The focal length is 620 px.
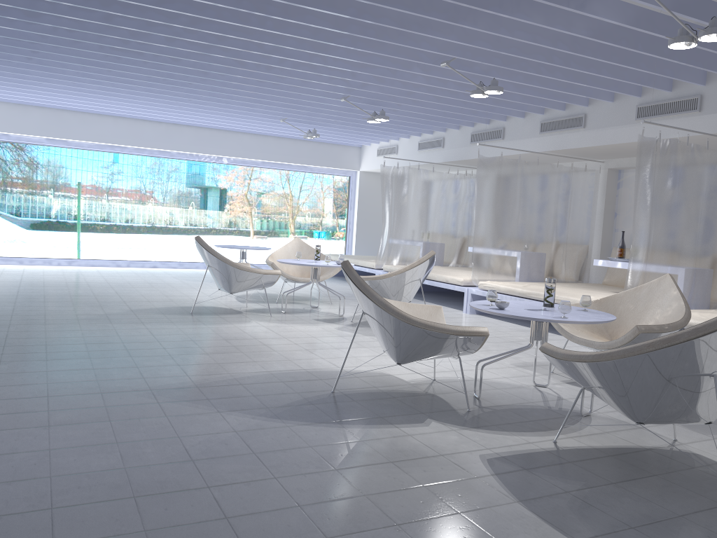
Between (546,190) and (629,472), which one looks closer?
(629,472)

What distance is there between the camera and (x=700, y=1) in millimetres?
4108

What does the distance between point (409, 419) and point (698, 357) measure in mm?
1357

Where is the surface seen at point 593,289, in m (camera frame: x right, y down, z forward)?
(2.64, 0.23, 6.97)

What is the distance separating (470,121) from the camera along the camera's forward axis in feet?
27.8

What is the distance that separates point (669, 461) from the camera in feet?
9.07

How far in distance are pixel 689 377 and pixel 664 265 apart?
3361 mm

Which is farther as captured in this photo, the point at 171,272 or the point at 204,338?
the point at 171,272

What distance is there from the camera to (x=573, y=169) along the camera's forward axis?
25.8ft

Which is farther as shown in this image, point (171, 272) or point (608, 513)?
point (171, 272)

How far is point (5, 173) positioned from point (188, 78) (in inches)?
227

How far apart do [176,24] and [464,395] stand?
3639 mm

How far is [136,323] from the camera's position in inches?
210

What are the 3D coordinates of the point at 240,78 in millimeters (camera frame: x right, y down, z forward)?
(-1325, -2134, 6971)

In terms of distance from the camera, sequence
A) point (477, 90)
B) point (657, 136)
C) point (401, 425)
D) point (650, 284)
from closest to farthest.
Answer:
1. point (401, 425)
2. point (650, 284)
3. point (477, 90)
4. point (657, 136)

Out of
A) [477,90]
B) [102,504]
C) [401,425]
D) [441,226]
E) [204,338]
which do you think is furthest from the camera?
[441,226]

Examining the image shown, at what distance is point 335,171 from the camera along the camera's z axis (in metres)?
12.0

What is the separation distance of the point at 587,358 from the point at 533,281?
5336mm

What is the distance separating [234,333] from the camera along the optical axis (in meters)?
5.16

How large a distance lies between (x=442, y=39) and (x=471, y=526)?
3.91m

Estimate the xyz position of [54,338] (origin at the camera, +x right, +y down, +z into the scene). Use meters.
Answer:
(-2.22, 0.50, 4.52)

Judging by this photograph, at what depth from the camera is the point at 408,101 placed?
7576mm

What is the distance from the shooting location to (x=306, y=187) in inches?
531
